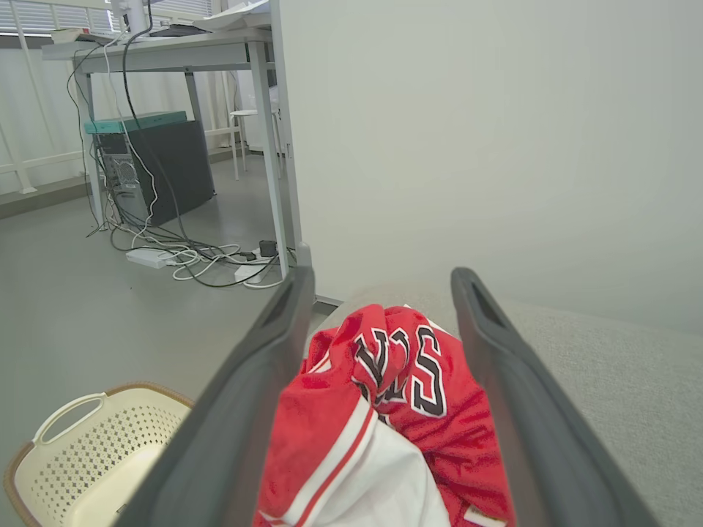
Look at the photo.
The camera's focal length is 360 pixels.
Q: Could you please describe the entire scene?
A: A crumpled red and white garment with dark, white-outlined lettering lies on a grey surface between two gripper fingers, beside a plain pale panel. A perforated basket with a handle is at the lower left. In the background, a computer tower and a tangle of cables are on the floor beneath a desk.
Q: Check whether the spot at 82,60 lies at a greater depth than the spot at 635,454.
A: Yes.
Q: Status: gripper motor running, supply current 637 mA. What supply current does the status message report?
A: 637 mA.
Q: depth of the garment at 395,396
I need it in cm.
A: 24.2 cm.
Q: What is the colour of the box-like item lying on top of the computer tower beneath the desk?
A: Teal green.
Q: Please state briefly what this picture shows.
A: The picture shows a crumpled red and white garment between two dark gripper fingers, with a perforated basket to the left and a desk with cables in the background.
